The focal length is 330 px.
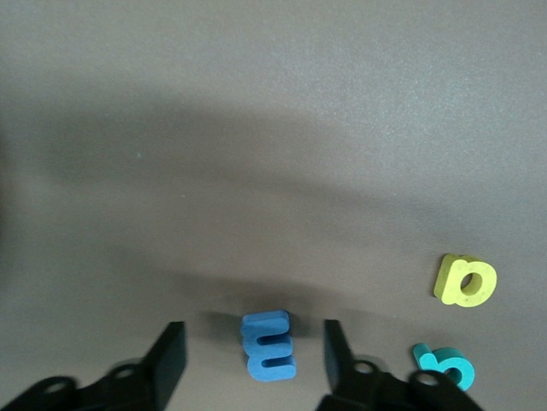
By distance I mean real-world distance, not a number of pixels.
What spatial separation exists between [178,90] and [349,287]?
120 millimetres

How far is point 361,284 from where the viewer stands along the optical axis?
6.42 inches

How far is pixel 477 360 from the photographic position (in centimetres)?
17.7

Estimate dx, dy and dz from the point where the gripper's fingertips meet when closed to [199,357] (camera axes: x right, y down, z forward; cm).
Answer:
(-3.0, 1.5, 0.8)

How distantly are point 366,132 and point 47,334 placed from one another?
18.5 cm

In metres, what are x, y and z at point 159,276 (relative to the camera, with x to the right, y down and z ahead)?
(-0.056, 0.033, 0.160)

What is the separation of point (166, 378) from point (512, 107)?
183 millimetres

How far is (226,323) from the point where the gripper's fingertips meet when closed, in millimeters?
16

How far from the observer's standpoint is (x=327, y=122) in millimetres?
142

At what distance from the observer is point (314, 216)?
0.153m

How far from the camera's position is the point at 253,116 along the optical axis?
0.462ft

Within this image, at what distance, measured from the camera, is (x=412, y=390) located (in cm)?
10.1

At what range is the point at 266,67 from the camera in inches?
5.34

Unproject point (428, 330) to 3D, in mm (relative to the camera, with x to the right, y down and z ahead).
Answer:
(79, 63, 171)

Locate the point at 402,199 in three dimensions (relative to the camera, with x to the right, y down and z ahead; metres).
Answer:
(0.058, -0.005, 0.152)

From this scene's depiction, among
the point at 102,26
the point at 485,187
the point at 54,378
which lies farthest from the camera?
the point at 485,187

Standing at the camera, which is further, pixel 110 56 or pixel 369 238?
pixel 369 238

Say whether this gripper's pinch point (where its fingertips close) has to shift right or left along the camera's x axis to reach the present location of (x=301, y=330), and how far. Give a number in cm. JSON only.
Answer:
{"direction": "right", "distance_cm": 2.3}

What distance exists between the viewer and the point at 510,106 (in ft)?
0.465

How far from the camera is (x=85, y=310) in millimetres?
164

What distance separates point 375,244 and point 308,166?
0.163 feet

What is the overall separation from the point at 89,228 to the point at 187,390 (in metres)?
0.101

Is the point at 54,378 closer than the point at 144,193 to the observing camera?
Yes

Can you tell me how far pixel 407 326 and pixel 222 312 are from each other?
0.095 m

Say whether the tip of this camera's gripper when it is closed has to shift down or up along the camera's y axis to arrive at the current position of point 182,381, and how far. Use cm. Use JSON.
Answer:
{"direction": "down", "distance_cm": 3.0}

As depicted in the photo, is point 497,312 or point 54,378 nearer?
point 54,378

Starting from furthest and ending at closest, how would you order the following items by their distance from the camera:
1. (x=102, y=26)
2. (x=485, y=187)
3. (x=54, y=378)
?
(x=485, y=187), (x=102, y=26), (x=54, y=378)
